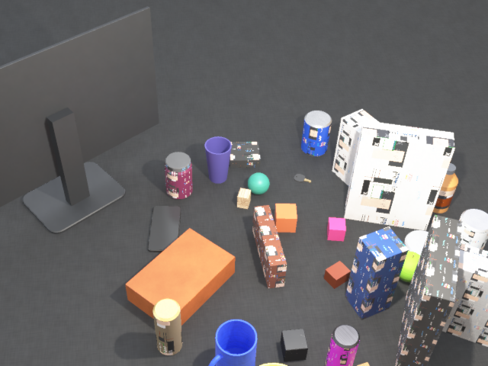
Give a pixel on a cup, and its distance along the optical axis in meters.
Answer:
[218, 158], 1.616 meters

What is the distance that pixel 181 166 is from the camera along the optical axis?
1.571 meters

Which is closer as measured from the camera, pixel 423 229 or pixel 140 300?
pixel 140 300

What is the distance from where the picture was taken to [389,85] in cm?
203.5

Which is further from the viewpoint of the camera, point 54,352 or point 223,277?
point 223,277

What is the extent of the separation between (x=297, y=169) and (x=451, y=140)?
453 millimetres

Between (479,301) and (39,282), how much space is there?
3.126ft

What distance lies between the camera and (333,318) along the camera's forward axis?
140.3cm

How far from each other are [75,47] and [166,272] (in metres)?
0.528

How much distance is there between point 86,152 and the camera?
1.577 meters

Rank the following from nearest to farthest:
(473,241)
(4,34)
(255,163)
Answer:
(473,241)
(255,163)
(4,34)

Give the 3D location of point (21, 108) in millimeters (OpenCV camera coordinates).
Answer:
(-477, -159, 1368)

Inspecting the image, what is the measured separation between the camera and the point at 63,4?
2326 mm

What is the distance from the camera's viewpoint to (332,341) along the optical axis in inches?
48.05

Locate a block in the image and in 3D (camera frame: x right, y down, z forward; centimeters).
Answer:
[285,217], at (10.1, 8.4, 154.5)

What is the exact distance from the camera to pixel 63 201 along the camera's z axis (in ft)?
5.294

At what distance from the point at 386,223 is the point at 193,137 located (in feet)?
1.950

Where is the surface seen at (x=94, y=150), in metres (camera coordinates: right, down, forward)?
(-0.372, -0.081, 1.593)

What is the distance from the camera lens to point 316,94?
1985 mm
